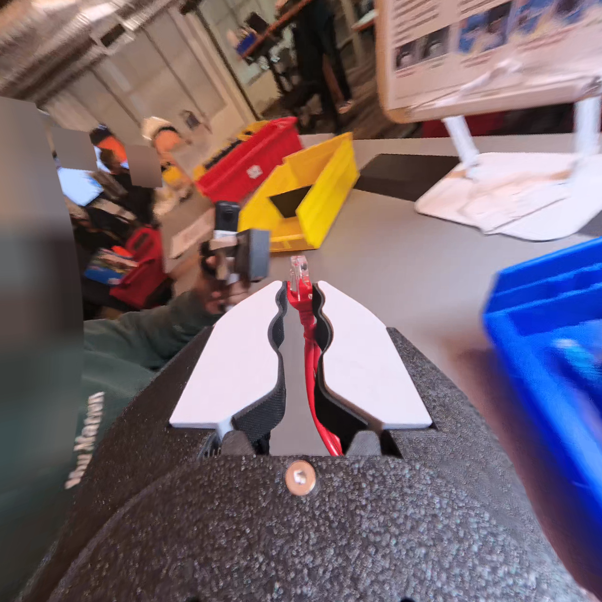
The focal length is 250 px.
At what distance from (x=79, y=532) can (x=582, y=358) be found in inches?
13.13

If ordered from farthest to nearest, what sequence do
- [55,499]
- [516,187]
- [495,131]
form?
[495,131], [516,187], [55,499]

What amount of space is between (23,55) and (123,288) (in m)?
5.390

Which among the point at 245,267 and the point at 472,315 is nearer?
the point at 245,267

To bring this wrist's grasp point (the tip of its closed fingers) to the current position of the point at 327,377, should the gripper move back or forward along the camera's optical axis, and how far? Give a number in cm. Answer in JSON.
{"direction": "back", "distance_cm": 6.9}

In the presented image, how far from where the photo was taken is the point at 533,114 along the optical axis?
161.3 cm

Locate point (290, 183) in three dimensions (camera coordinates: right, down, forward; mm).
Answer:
(-31, -342, 735)

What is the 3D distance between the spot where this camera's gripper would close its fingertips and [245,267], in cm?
15.6

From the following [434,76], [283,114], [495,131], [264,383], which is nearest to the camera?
[264,383]

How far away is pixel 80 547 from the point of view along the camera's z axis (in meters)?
0.044

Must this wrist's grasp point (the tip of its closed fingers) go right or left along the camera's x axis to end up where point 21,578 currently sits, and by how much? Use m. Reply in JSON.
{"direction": "left", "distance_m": 0.212}

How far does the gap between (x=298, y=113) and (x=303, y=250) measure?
4.468 meters

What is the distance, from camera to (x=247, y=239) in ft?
0.919

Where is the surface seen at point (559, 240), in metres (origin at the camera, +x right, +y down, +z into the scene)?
(0.315, -0.073, 0.307)

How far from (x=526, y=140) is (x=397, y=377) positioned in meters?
0.589

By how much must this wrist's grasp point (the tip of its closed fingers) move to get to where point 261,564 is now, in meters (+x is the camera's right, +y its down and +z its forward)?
(-0.006, 0.050, -0.105)

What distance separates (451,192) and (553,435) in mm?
396

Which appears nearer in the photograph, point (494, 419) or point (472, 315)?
point (494, 419)

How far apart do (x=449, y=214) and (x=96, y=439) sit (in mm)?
587

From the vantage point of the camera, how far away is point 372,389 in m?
0.072

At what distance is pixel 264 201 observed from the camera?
667mm

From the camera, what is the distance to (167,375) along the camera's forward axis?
0.248ft

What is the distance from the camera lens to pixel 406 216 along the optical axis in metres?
0.472

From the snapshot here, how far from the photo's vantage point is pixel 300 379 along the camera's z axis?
0.369m

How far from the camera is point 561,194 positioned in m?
0.336

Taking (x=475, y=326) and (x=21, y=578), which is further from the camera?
(x=475, y=326)

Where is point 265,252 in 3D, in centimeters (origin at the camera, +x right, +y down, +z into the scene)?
(-3.9, -5.3, 27.7)
